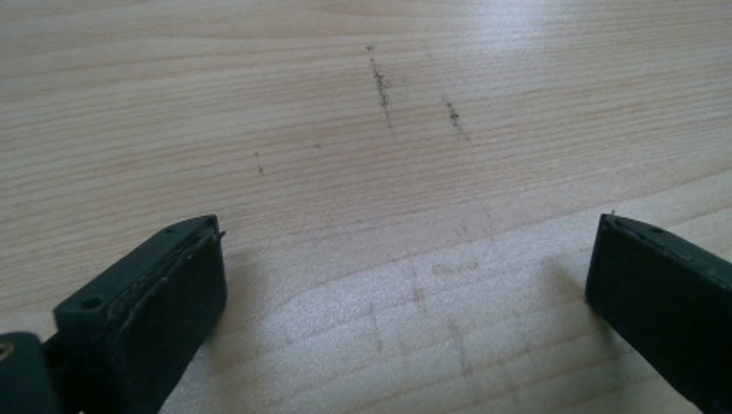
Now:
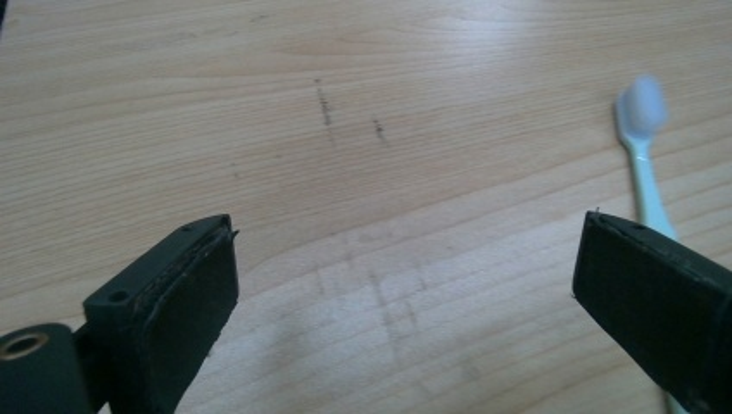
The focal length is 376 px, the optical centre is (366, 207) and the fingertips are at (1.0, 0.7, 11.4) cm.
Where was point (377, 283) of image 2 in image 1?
[460, 339]
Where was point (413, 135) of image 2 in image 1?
[500, 125]
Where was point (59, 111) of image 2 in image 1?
[35, 74]
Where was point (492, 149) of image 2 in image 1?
[611, 149]
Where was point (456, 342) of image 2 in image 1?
out of view
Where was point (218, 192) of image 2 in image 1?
[235, 192]
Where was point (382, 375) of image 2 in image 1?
out of view
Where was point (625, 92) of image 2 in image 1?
out of view
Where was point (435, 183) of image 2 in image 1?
[536, 194]
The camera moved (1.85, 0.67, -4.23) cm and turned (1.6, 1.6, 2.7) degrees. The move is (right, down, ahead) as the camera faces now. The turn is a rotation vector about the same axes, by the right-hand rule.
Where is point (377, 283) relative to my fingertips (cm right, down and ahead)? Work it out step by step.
In image 1: (460, 339)
Lens distortion: small
Without the rotation = (460, 339) rotated by (-1.6, -1.6, -2.7) degrees = (456, 346)
Disparity in x = 456 - 377 = 79 px
Pixels from centre = 456 - 366 = 90 px
Depth = (focal length * move right - pixels from centre * move ahead) / disparity = (376 * 1.85 - 90 * (-4.23)) / 79 = (695.6 - (-380.7)) / 79 = 1076.3 / 79 = 13.6 cm
Right of the camera = (x - centre x) * depth / focal length = (377 - 366) * 13.6 / 376 = 0.4 cm
Down from the camera = (y - centre y) * depth / focal length = (283 - 207) * 13.6 / 376 = 2.7 cm
Offset = (right, down, depth) - fingertips = (0.4, 2.7, 13.6) - (1.0, 0.7, 11.4) = (-0.6, 2.0, 2.2) cm
Would closing now pinch that exact spot? no
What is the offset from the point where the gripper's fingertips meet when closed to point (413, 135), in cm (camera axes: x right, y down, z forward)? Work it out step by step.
In image 1: (500, 125)
Lens distortion: small
Without the rotation = (500, 125) rotated by (-1.6, -1.6, -2.7) degrees = (484, 131)
Disparity in x = 484 - 413 = 71 px
Pixels from centre = 484 - 366 = 118 px
Depth = (focal length * move right - pixels from centre * move ahead) / disparity = (376 * 1.85 - 118 * (-4.23)) / 71 = (695.6 - (-499.14)) / 71 = 1194.74 / 71 = 16.8 cm
Right of the camera = (x - centre x) * depth / focal length = (413 - 366) * 16.8 / 376 = 2.1 cm
Down from the camera = (y - centre y) * depth / focal length = (135 - 207) * 16.8 / 376 = -3.2 cm
Offset = (right, down, depth) - fingertips = (2.1, -3.2, 16.8) - (1.0, 0.7, 11.4) = (1.1, -3.9, 5.4) cm
Would closing now pinch that exact spot? no
